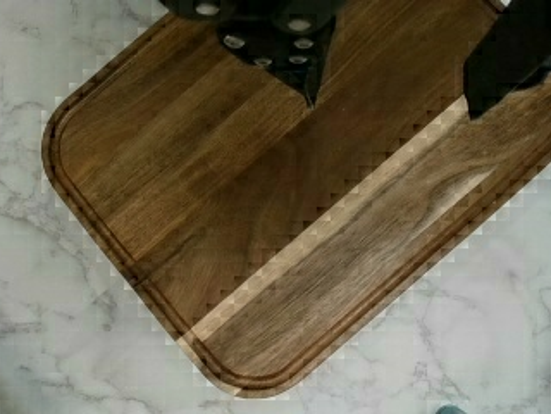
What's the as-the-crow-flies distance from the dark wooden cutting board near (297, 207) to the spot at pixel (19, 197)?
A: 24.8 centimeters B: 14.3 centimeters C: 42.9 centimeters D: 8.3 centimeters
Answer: A
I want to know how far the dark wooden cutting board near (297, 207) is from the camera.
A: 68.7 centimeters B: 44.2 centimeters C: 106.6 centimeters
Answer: B
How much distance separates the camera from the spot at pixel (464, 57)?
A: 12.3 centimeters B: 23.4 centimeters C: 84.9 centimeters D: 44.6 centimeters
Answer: D
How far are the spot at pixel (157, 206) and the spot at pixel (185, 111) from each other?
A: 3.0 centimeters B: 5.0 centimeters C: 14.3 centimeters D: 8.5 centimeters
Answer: D
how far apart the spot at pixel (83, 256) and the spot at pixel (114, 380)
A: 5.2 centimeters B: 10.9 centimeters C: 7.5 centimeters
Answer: B
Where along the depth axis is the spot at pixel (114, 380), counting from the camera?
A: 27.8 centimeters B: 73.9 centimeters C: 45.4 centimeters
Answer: C
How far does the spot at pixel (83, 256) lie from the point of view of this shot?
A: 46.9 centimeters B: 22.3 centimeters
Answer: A
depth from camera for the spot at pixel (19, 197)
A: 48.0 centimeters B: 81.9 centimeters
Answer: A
